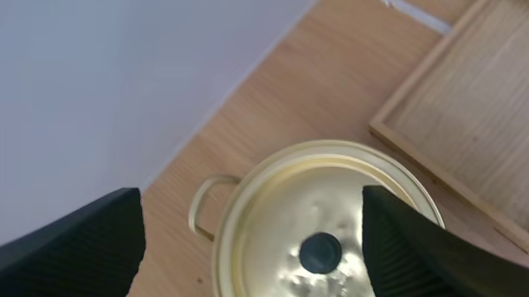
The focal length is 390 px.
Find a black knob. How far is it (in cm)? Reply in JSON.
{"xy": [321, 252], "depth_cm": 27.9}
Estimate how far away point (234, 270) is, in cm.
31.7
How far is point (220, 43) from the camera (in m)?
0.365
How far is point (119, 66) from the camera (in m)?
0.300
